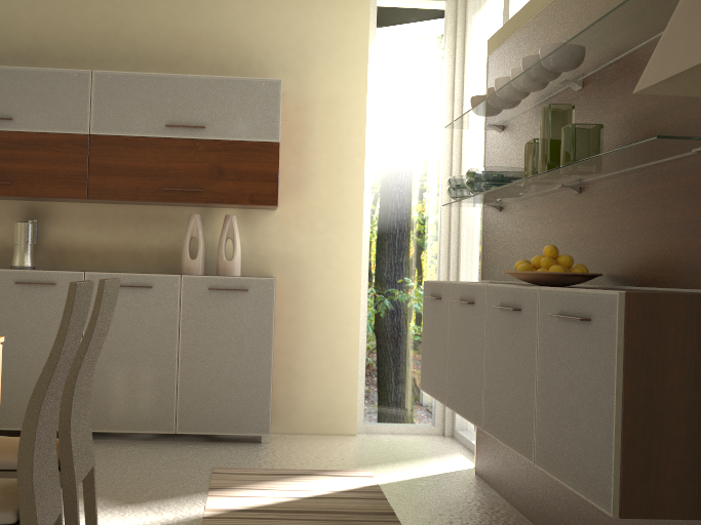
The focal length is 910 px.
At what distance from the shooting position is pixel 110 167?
545 cm

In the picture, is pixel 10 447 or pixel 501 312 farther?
pixel 501 312

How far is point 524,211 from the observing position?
167 inches

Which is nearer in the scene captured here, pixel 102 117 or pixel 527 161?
pixel 527 161

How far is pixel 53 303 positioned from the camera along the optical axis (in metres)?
5.40

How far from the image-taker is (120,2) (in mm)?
5796

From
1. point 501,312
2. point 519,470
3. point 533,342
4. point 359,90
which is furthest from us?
point 359,90

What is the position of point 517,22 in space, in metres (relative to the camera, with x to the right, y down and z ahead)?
(0.83, -1.20, 4.59)

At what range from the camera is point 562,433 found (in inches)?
106

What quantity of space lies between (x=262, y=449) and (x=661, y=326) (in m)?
3.43

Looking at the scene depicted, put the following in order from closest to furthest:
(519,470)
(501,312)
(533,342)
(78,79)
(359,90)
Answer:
1. (533,342)
2. (501,312)
3. (519,470)
4. (78,79)
5. (359,90)

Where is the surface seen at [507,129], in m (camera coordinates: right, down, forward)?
(0.78, -0.66, 4.56)

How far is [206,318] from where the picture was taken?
18.1 feet

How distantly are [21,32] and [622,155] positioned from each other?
4360 millimetres

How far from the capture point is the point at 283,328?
5906 mm

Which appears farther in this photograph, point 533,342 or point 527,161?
point 527,161

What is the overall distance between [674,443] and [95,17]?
4.69 m

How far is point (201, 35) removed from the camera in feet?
19.2

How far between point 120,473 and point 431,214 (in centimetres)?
271

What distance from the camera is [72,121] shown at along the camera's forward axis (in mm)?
5422

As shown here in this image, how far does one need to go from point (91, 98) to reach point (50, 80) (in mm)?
269

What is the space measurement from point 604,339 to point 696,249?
0.47 metres

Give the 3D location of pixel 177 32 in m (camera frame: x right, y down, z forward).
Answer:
(-1.12, -1.49, 5.84)
